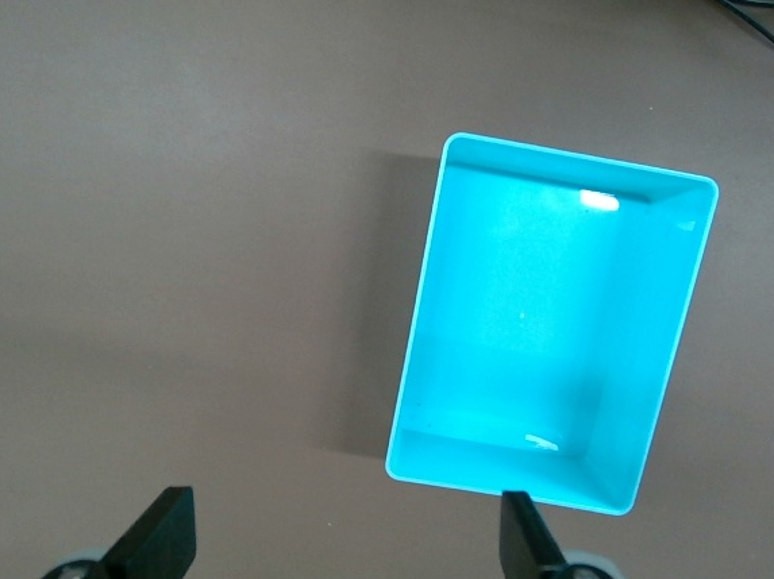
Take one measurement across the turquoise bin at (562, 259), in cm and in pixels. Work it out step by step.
Physical span: about 25.2 cm
Edge pixels: (416, 303), (674, 350)
Span in pixels = sqrt((674 - 416)^2 + (350 - 303)^2) = 262 px
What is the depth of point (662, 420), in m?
0.586
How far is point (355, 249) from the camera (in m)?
0.559
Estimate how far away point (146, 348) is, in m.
0.580
